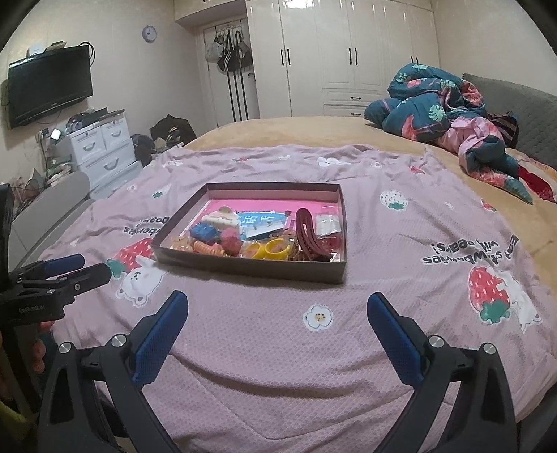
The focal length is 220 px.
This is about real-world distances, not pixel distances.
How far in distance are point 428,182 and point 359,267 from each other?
0.383m

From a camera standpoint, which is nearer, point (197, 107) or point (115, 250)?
point (115, 250)

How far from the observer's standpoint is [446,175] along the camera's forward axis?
0.518 meters

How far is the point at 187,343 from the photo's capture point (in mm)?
213

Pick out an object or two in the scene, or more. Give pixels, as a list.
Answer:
- television (50, 85)
- bed (316, 128)

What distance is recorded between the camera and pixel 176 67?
2.160 m

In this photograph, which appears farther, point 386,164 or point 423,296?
point 386,164

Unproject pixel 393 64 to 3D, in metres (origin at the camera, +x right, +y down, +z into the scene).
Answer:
(1.381, -1.971, 1.876)

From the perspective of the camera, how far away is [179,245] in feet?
1.096

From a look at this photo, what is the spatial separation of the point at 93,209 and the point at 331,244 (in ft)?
2.256

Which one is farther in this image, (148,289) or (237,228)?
(237,228)

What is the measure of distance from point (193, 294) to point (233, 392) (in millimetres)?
148

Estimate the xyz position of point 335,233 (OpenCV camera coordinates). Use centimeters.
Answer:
(8.6, 1.0, 32.7)

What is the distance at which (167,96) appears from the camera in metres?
2.150

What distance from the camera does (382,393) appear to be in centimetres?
14.5

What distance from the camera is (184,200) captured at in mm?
501

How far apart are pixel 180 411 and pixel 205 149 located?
1.020 meters

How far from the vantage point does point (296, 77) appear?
7.318 ft
